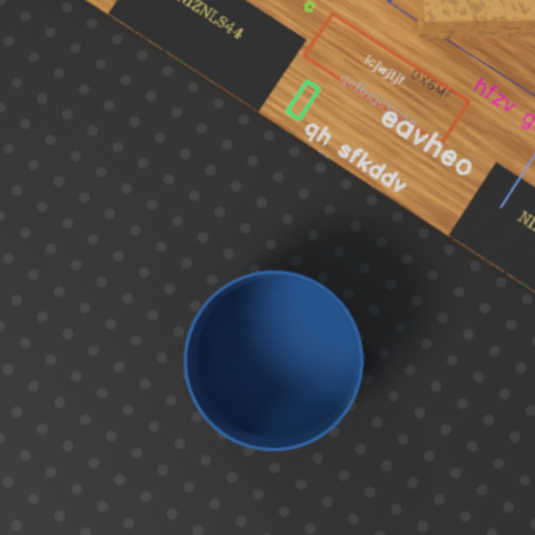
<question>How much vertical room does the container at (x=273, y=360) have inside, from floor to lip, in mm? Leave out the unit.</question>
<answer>43</answer>
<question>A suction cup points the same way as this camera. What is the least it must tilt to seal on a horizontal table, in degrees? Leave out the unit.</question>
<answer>3</answer>
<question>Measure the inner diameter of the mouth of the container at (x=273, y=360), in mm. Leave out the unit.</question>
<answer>70</answer>
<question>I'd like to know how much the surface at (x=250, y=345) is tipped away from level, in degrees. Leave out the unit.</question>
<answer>0</answer>
